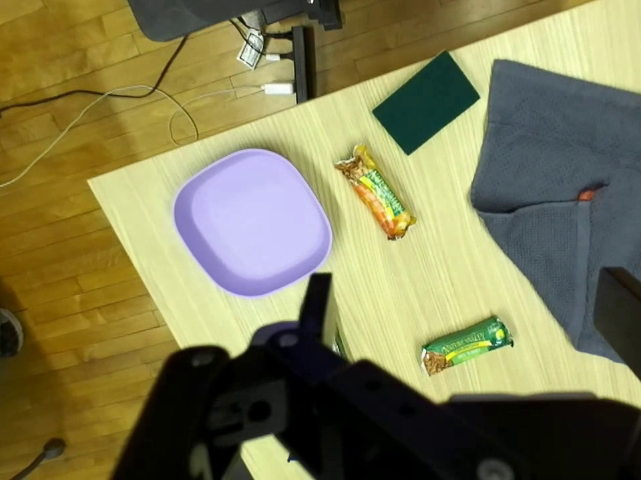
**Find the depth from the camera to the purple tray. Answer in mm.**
642

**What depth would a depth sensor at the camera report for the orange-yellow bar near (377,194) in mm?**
600

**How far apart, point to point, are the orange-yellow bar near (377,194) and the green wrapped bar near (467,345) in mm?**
251

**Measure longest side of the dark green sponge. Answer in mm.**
110

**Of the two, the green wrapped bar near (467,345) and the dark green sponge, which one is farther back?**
green wrapped bar

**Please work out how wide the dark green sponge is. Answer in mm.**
69

